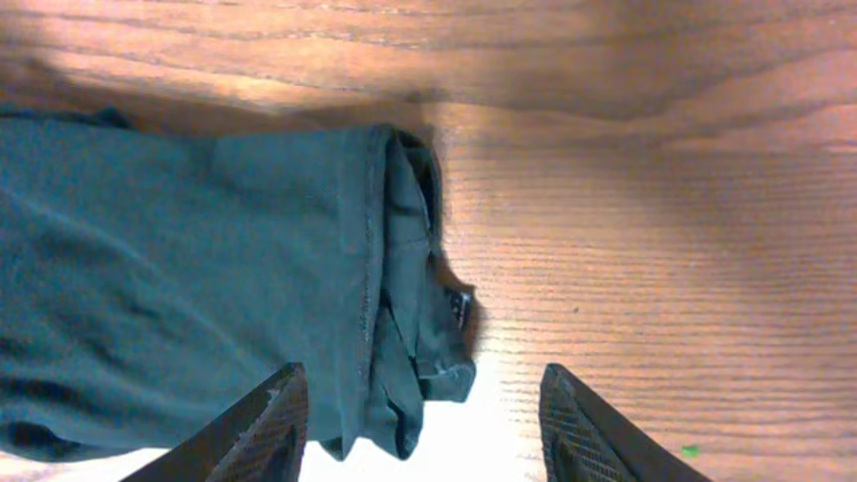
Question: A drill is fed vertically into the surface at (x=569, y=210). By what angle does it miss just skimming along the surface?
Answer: 90 degrees.

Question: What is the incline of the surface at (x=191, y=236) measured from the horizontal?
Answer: 4 degrees.

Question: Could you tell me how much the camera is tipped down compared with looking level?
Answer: 86 degrees.

